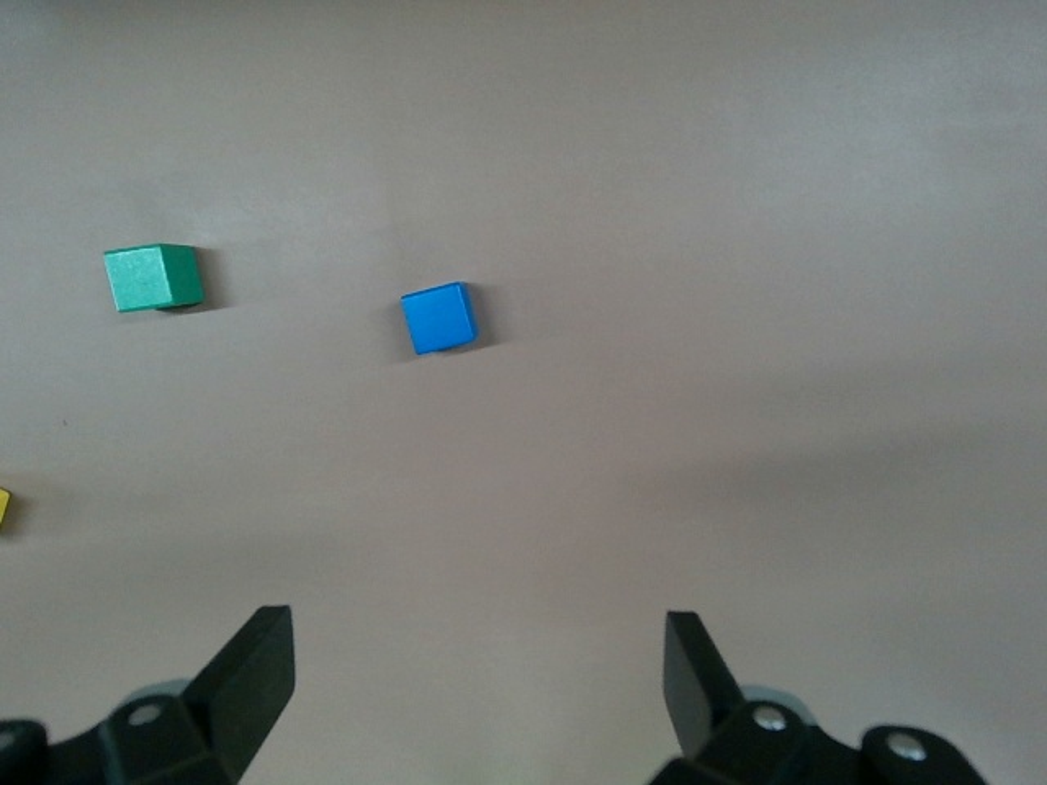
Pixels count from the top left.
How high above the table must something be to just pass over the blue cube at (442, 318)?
1.9 inches

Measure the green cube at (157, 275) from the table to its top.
2.1 inches

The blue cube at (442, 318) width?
2.1 inches

